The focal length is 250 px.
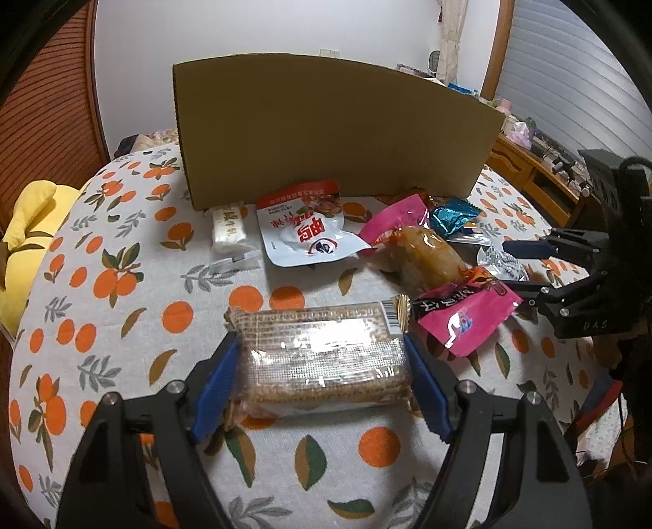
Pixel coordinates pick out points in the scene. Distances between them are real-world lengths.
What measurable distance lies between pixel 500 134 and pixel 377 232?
1592 millimetres

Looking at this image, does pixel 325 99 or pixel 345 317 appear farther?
pixel 325 99

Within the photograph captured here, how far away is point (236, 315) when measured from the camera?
0.112m

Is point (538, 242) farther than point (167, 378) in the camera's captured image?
Yes

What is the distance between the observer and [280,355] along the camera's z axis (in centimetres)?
9.7

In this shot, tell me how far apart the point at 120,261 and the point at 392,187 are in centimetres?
24.8

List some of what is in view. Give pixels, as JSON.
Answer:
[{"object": "clear-wrapped biscuit pack", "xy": [322, 358]}]

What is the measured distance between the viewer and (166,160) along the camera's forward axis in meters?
0.252

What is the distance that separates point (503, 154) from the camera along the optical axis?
3.397ft

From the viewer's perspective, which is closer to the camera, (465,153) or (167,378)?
(167,378)

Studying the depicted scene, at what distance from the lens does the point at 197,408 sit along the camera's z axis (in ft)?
0.202

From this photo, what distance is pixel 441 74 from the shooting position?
1413mm

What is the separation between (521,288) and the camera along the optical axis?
0.466 ft

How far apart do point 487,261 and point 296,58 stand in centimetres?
20.0

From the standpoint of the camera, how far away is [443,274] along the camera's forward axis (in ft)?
0.446

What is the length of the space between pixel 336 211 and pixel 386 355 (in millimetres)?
122

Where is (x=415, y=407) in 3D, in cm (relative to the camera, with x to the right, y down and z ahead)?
(4.7, 7.0, 10.7)

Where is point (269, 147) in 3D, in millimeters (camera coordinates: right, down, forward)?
(-40, -90, 164)
